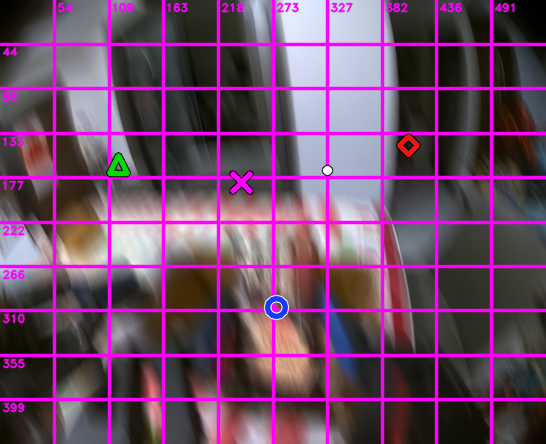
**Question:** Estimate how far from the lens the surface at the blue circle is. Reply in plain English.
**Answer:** Judging by eye, the surface at the blue circle is 10.9 cm from the camera.

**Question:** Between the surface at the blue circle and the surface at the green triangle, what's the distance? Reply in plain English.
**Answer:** In the real scene, the surface at the blue circle and the surface at the green triangle are separated by 242.6 cm, point to point.

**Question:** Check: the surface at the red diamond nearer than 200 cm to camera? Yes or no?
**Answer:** No

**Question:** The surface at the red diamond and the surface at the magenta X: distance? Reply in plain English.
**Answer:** The estimated distance from the surface at the magenta X to the surface at the red diamond is 317.0 cm.

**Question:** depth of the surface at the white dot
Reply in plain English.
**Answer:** The scene depth at the surface at the white dot is 124.5 cm.

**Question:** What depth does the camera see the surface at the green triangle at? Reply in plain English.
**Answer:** Judging by eye, the surface at the green triangle is 168.4 cm from the camera.

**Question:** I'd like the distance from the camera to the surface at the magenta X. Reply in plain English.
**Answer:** The surface at the magenta X has a depth from the camera of 69.7 cm.

